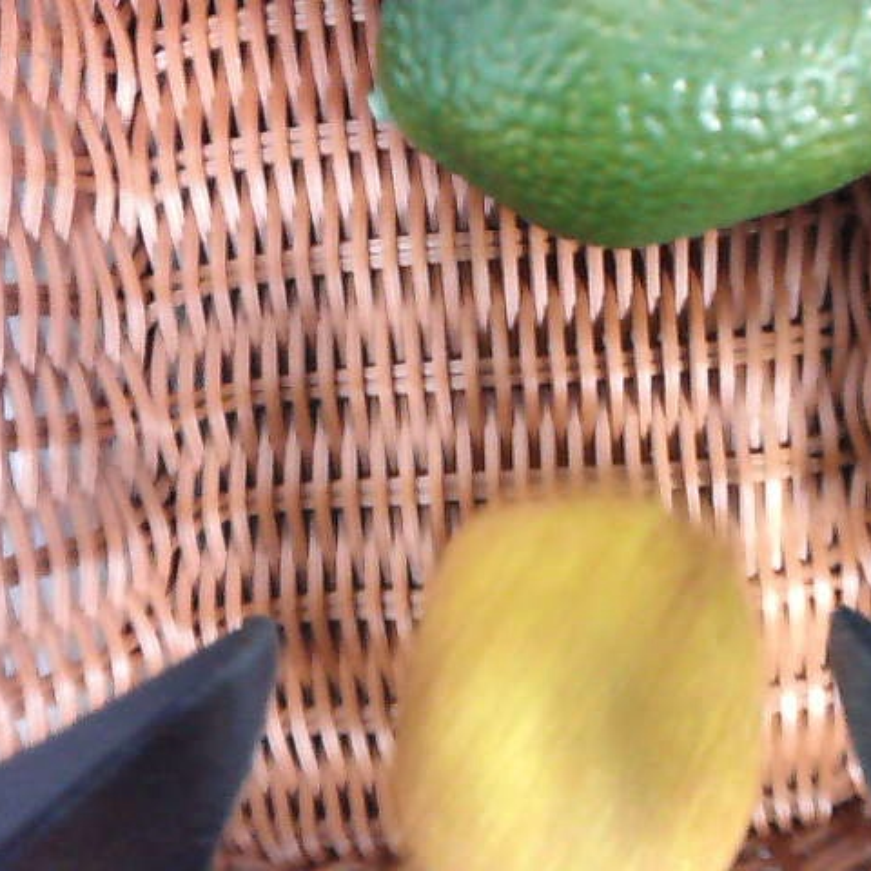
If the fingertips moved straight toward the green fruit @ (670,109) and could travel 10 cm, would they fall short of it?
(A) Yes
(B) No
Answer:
(B)
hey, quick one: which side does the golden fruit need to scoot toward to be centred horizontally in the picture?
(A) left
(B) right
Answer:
(A)
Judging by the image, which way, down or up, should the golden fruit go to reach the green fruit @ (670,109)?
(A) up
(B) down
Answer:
(A)
